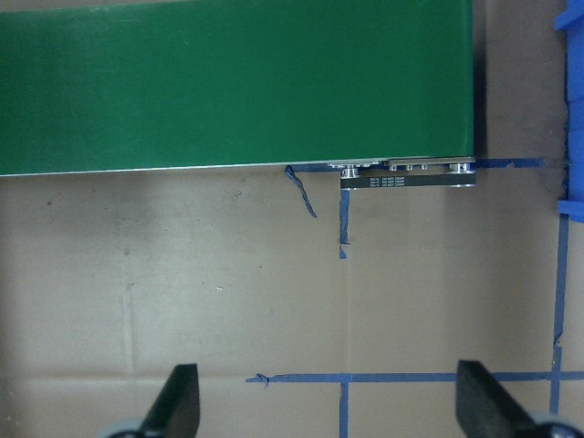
### distance from camera to the spot at pixel x=295, y=124? Tell me briefly.
0.389 m or so.

### Give me the direct distance from the spot at pixel x=388, y=269 to the spot at pixel x=375, y=151. Tell me briefly.
0.147 m

### In this picture, how far from the camera is the spot at pixel x=388, y=269? Tell me briefly.
Its depth is about 0.470 m.

### Estimate the camera's range to the spot at pixel x=532, y=161. Tell me briefly.
I'd say 0.454 m.

### Pick the farther one: the spot at pixel x=359, y=328 or the spot at pixel x=375, y=151. Tell me briefly.
The spot at pixel x=359, y=328.

### Tell me if the spot at pixel x=521, y=331 is beyond 1 m from the camera. (yes/no)
no

### From the spot at pixel x=532, y=161, how far is the spot at pixel x=359, y=328? Tell me briefly.
Estimated: 0.260 m.

